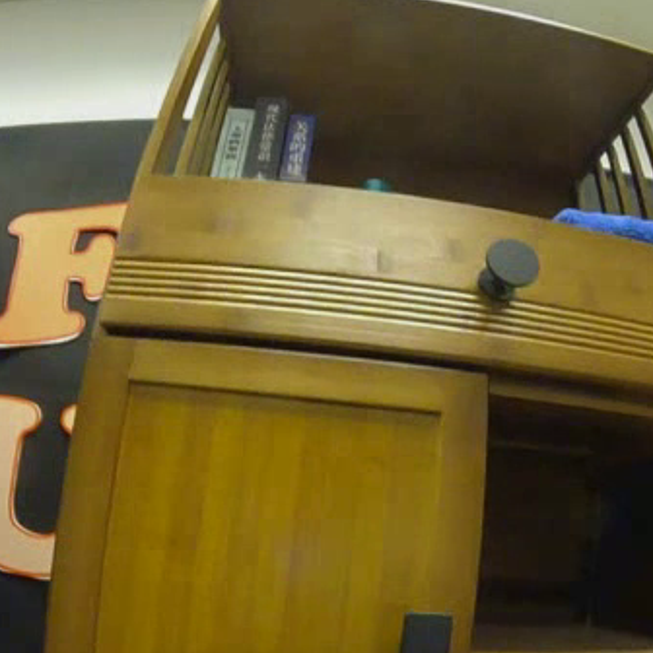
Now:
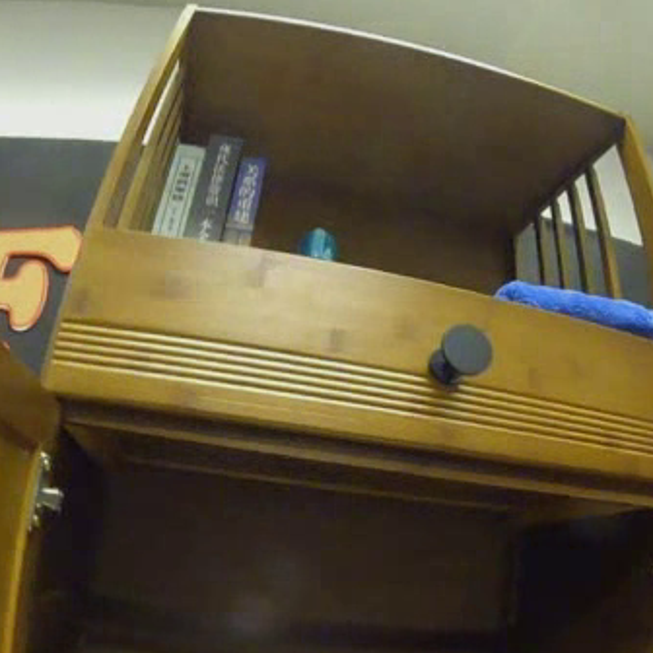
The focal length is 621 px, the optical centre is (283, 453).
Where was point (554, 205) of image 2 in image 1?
[611, 152]
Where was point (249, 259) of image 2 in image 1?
[296, 193]
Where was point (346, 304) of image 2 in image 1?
[394, 229]
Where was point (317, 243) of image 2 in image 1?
[372, 188]
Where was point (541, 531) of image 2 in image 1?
[620, 476]
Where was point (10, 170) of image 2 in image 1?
[72, 152]
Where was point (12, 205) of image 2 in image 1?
[77, 185]
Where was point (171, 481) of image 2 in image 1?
hidden
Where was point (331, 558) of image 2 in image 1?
hidden
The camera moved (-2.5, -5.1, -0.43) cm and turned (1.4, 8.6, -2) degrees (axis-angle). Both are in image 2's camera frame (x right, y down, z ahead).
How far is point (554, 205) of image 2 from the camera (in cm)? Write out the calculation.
In image 1: (611, 152)
Lens distortion: too large to triangulate
Depth ≈ 80.6 cm
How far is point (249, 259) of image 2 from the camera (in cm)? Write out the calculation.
In image 1: (296, 193)
Lens distortion: too large to triangulate
Depth ≈ 44.5 cm
